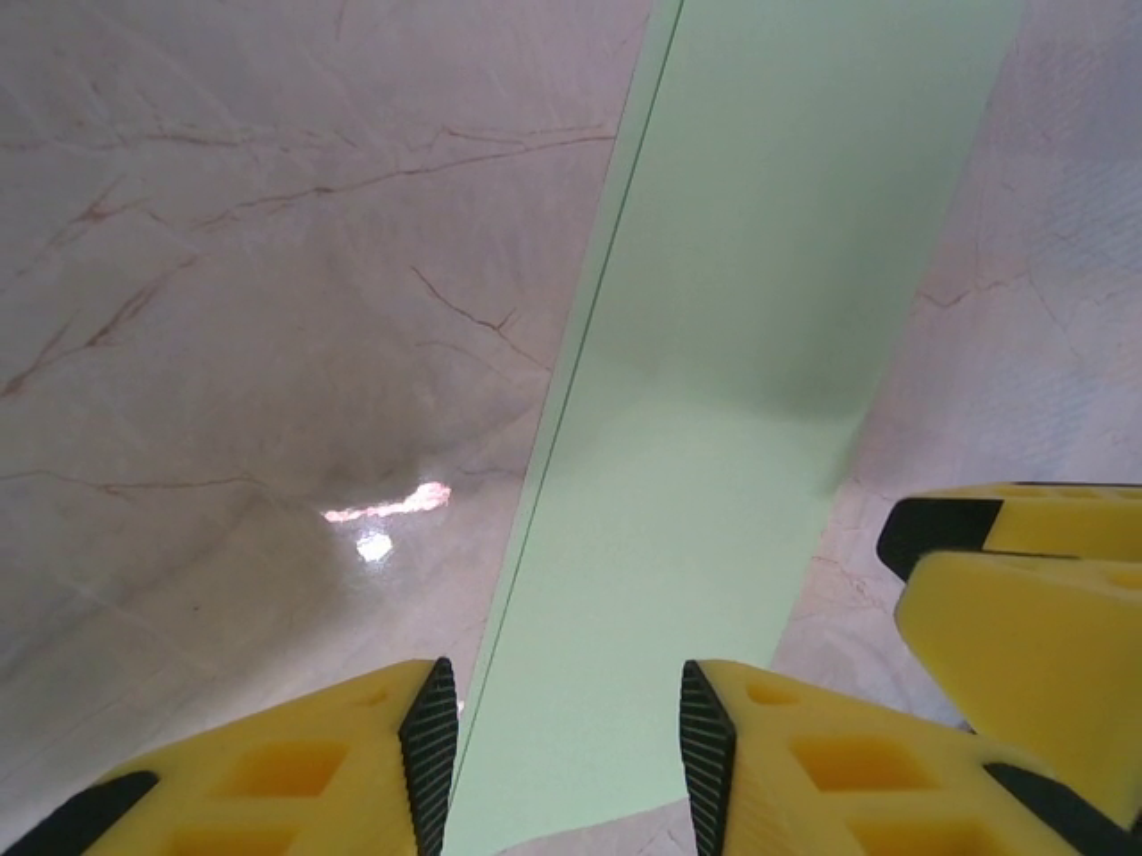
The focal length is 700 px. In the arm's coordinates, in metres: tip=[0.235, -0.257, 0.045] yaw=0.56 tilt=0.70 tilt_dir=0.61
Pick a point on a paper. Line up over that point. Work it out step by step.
Paper: pixel (750, 357)
Spot straight below the gripper: (450, 593)
Gap right in the image: about 0.071 m
Gap up in the image: about 0.025 m
Image right, in the arm's axes = (cos(yaw), sin(yaw)) = (cos(0.56), sin(0.56)) = (0.847, 0.531)
Image up, in the arm's axes = (-sin(yaw), cos(yaw)) = (-0.531, 0.847)
Move = gap right * image right + gap up * image up = 0.071 * (0.847, 0.531) + 0.025 * (-0.531, 0.847) = (0.047, 0.059) m
Goal = tip + move = (0.235, -0.257) + (0.047, 0.059) = (0.282, -0.198) m
Distance to move = sqrt(0.047^2 + 0.059^2) = 0.075 m
Lined up before moving (within 0.02 m)? 0.075 >= 0.02, so no
